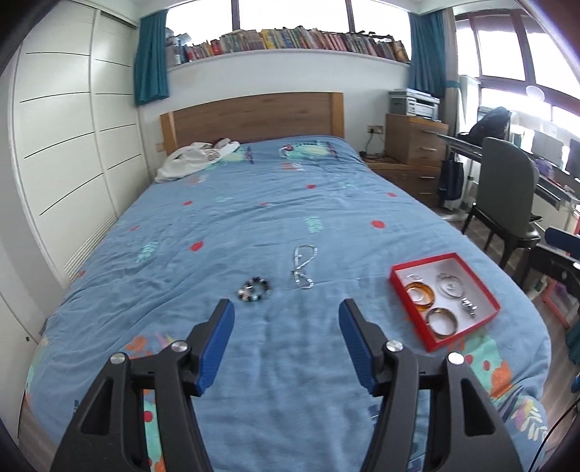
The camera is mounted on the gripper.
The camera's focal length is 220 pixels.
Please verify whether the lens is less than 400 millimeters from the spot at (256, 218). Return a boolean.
false

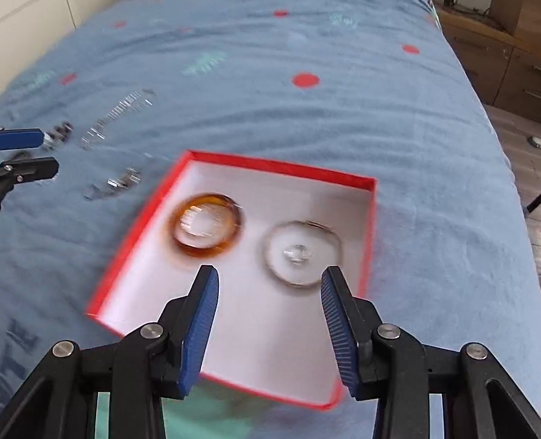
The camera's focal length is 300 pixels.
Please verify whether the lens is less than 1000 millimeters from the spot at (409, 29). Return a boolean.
true

